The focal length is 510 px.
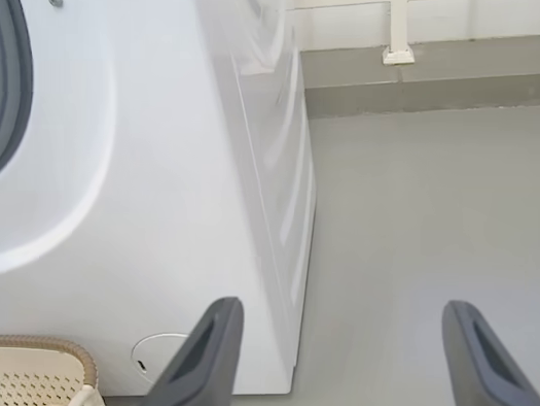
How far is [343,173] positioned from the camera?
0.936 m

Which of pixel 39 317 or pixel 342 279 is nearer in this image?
pixel 39 317

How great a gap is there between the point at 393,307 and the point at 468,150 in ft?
1.423

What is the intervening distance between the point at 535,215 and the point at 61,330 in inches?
25.96

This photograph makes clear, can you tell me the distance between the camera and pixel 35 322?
0.513 metres

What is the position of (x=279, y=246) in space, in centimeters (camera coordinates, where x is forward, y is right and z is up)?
(49.6, 0.9, -4.3)

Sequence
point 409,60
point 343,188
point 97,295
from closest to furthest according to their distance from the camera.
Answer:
point 97,295, point 343,188, point 409,60

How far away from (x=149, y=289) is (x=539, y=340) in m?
0.435

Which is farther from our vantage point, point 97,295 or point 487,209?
point 487,209

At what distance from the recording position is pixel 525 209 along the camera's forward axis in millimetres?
762

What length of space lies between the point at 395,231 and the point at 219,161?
46.8 centimetres

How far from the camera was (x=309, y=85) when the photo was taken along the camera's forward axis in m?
1.091

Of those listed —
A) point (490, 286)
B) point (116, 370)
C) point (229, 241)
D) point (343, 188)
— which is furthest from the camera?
point (343, 188)

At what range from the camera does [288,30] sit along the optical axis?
603 millimetres

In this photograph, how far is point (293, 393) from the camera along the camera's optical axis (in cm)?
56.0

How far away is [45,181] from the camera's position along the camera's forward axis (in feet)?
1.400

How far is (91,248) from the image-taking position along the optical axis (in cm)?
44.2

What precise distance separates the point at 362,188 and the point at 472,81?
0.397 meters

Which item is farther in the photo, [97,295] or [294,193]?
[294,193]

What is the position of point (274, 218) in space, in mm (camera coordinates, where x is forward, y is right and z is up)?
(483, 4, -16)

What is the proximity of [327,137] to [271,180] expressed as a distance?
0.612m

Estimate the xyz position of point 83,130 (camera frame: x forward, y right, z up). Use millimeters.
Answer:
(392, -135, 52)

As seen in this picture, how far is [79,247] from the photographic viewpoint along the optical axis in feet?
1.456
